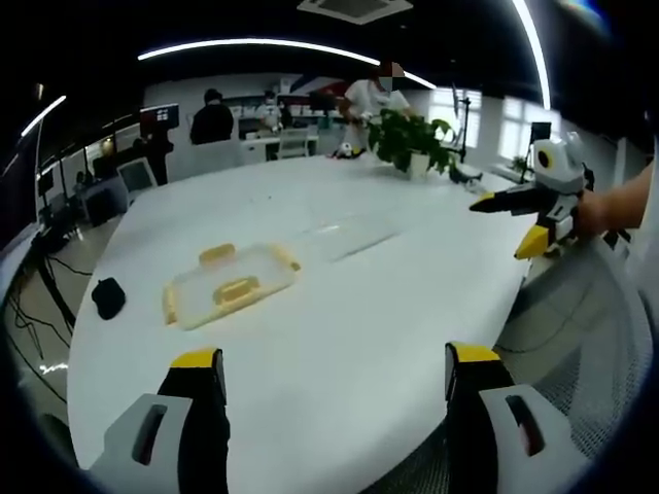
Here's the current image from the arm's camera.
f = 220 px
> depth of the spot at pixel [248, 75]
351 centimetres
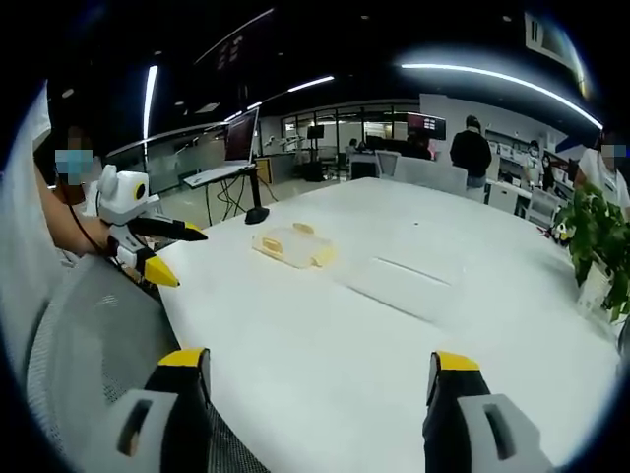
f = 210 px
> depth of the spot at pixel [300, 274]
36 centimetres
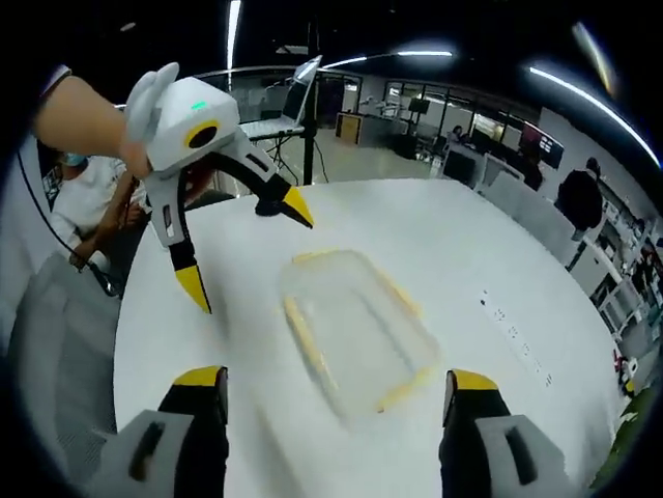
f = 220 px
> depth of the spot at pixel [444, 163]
338 centimetres
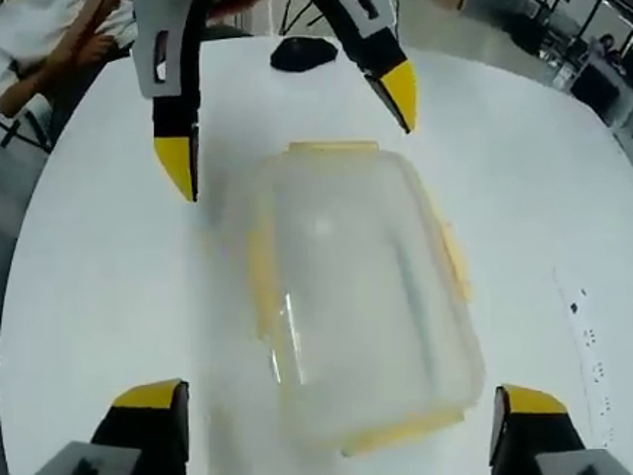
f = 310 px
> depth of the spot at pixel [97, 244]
22 centimetres
